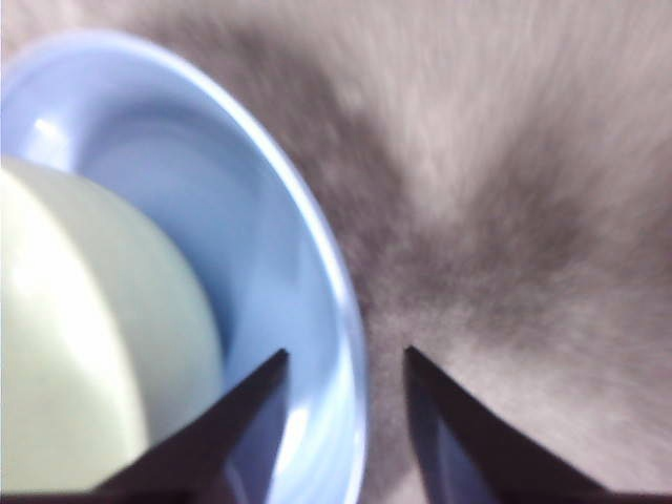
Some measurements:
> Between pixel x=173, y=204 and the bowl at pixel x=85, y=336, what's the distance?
6.6 centimetres
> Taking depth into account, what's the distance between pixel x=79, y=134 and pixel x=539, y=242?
16.8 centimetres
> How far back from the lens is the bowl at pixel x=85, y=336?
10.9 centimetres
